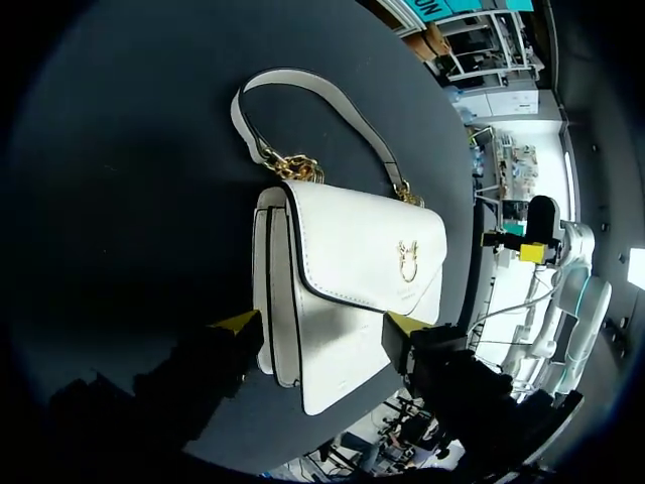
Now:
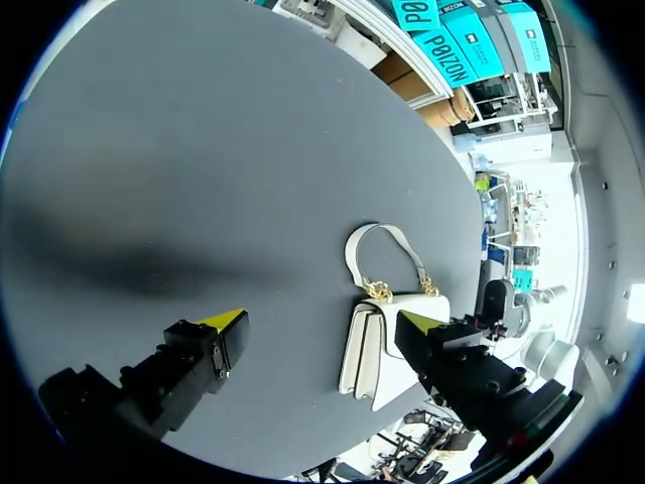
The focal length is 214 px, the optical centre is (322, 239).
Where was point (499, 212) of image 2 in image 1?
[485, 165]
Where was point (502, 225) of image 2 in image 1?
[489, 178]
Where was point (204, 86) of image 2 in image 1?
out of view
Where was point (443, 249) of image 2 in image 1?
[425, 159]
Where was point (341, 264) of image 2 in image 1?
[223, 127]
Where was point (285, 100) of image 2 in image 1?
out of view
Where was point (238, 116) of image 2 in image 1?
out of view
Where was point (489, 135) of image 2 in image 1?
[471, 88]
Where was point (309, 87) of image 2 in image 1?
out of view
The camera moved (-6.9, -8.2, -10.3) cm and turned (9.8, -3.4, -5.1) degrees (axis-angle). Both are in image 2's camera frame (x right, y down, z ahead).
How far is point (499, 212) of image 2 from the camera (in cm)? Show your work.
In image 1: (485, 165)
Lens distortion: too large to triangulate
Estimated depth ≈ 360.0 cm
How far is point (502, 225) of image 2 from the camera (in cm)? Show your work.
In image 1: (489, 178)
Lens distortion: too large to triangulate
Estimated depth ≈ 352.5 cm
